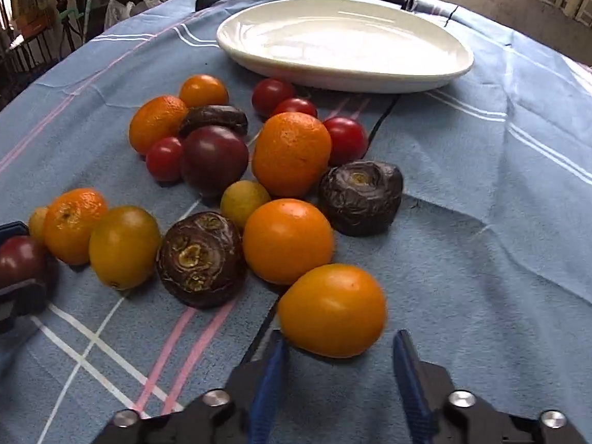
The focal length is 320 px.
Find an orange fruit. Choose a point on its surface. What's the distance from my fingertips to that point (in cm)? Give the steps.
Where the fingertips would meet: at (343, 346), depth ≈ 12.9 cm
Orange fruit: at (286, 236), depth ≈ 12.3 cm
Ahead = object depth − fingertip depth = 12.3 − 12.9 = -0.6 cm
Right of the fingertips ≈ -2.3 cm
Down from the fingertips ≈ -4.5 cm
Distance = √(ahead² + right² + down²) = √((-0.6)² + (-2.3)² + (-4.5)²) = 5.1 cm
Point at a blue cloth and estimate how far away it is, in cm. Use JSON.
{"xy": [534, 262], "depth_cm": 16.6}
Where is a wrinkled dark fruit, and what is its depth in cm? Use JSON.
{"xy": [200, 260], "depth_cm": 12.3}
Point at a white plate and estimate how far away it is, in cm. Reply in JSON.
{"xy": [332, 44], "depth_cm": 27.6}
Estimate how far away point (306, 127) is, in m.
0.145
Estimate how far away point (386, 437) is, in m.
0.112
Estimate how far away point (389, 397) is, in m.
0.121
